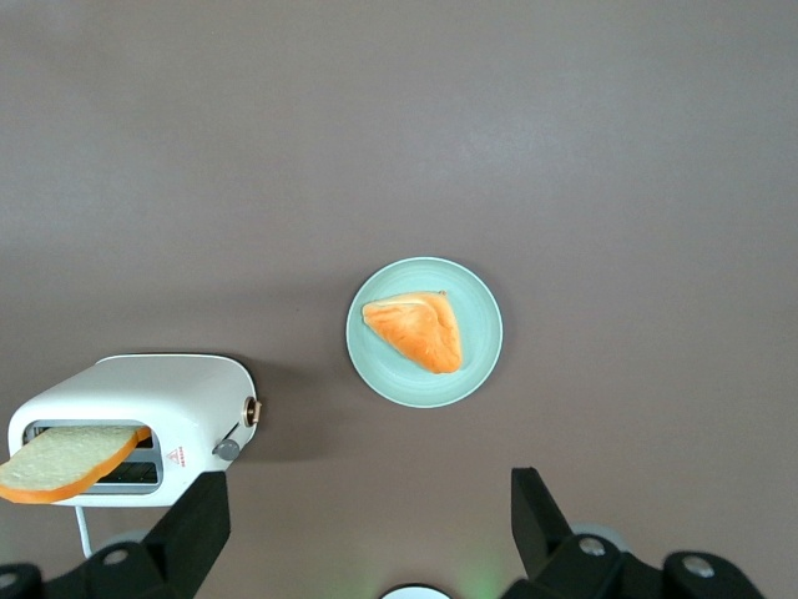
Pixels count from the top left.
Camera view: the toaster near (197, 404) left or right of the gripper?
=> left
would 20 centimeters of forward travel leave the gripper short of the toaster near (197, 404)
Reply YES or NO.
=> YES
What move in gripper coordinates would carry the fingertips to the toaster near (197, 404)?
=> 21.9 centimeters left, then 10.7 centimeters down, then 35.7 centimeters forward
